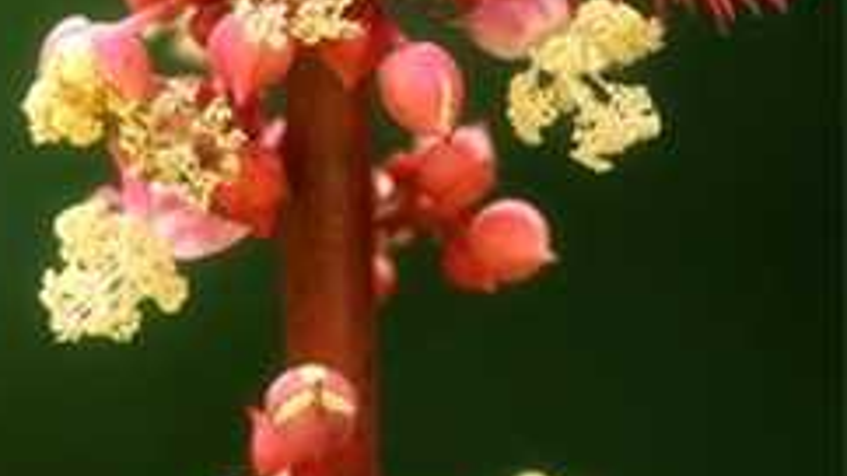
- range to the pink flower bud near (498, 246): 35.8 cm.
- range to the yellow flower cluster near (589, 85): 34.8 cm.
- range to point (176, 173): 34.4 cm.
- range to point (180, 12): 35.1 cm.
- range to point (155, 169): 34.5 cm.
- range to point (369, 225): 35.5 cm.
